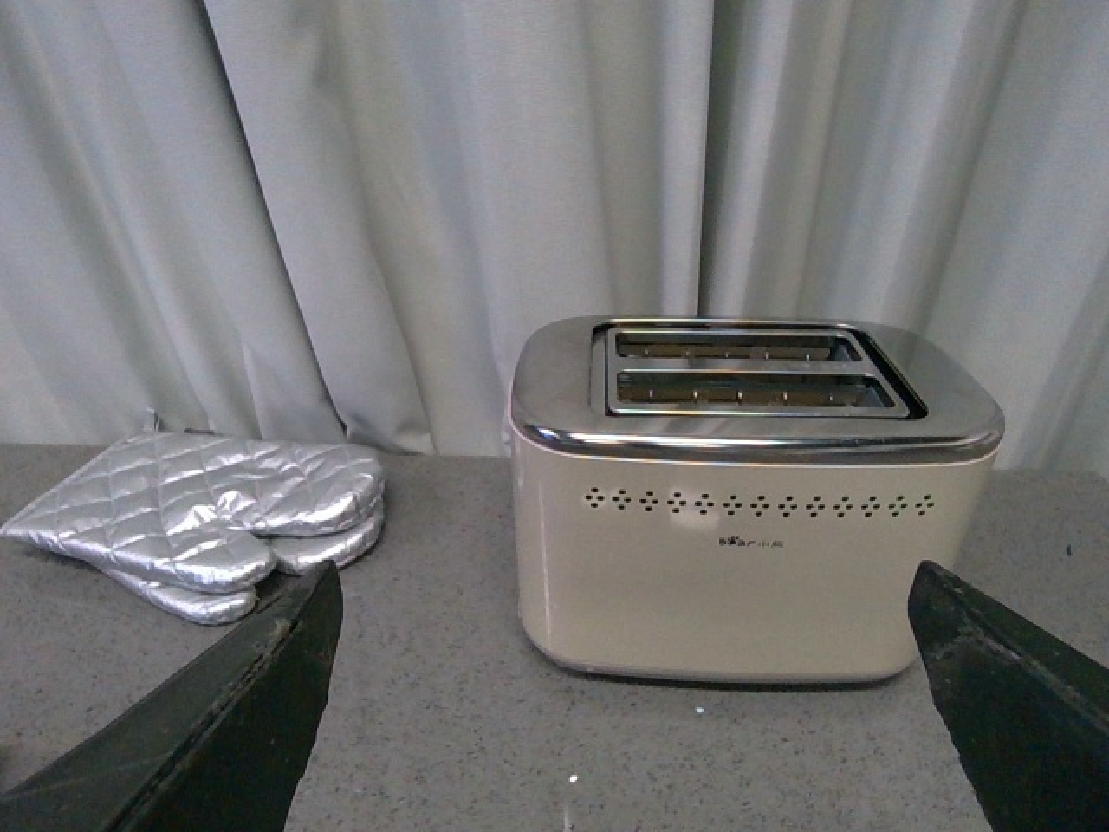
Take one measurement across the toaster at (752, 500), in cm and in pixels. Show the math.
Real span ~ 23.1 cm
Opposite edges: (515, 497), (975, 504)
Span in the image = sqrt((975 - 515)**2 + (504 - 497)**2) = 460 px
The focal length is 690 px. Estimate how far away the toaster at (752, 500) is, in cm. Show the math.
Distance from the camera = focal length * real span / span in the image = 690 * 23.1 / 460 = 34.7 cm
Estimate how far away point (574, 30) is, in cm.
45.1
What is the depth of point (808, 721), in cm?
39.7
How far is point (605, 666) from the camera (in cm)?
41.0
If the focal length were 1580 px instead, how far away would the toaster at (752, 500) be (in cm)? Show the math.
Distance from the camera = focal length * real span / span in the image = 1580 * 23.1 / 460 = 79.3 cm
